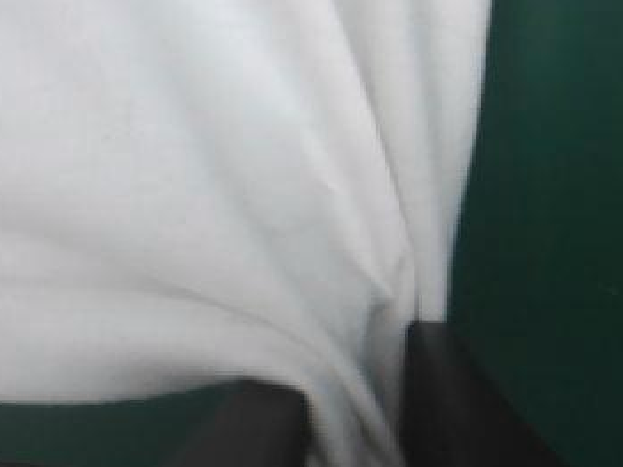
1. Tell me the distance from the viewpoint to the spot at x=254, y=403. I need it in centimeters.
Approximately 9.6 cm
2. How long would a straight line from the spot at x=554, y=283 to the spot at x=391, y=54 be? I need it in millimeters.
Approximately 52 mm
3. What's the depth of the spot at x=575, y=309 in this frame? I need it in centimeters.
Approximately 15.8 cm
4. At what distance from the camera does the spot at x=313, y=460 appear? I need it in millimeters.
Approximately 113 mm
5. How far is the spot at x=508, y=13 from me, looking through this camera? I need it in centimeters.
Approximately 14.4 cm
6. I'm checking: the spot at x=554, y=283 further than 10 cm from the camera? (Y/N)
Y
